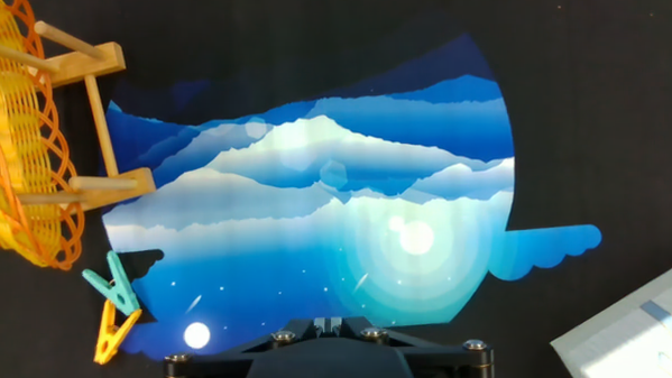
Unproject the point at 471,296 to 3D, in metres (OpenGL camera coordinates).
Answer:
(0.117, -0.093, -0.436)

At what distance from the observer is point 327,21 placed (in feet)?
1.454

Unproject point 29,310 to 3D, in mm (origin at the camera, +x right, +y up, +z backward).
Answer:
(-276, -109, -454)

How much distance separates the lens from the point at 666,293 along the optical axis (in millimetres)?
389

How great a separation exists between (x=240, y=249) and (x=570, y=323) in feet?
0.952

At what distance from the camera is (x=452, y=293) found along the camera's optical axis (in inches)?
17.18

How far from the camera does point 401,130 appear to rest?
0.440m

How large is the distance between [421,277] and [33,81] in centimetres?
37.2

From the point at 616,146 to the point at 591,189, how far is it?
41 millimetres

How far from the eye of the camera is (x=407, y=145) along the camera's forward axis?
44.0cm

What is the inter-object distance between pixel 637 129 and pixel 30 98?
51.4 centimetres

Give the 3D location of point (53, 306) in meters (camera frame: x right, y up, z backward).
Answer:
(-0.254, -0.106, -0.453)

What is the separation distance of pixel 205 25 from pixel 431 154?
0.745 feet

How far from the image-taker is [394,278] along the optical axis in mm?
438

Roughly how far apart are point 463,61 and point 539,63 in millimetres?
63

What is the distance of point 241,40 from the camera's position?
1.463 feet

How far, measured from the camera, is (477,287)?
0.436 metres

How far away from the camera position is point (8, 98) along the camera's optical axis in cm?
40.9
